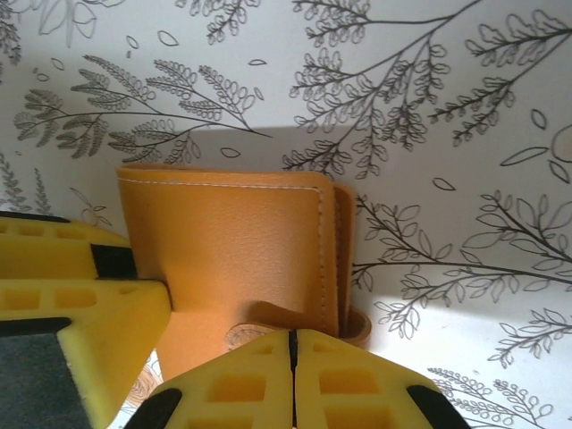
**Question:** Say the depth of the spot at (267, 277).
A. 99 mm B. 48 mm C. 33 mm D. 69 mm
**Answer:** A.

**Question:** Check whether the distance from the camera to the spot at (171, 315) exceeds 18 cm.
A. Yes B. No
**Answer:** B.

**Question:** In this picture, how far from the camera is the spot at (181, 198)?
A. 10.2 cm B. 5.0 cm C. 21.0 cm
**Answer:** A.

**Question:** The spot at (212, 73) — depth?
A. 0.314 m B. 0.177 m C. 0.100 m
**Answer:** C.

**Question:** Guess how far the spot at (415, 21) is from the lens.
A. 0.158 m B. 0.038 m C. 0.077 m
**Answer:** C.

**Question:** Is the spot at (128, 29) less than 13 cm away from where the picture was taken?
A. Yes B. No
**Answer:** A.

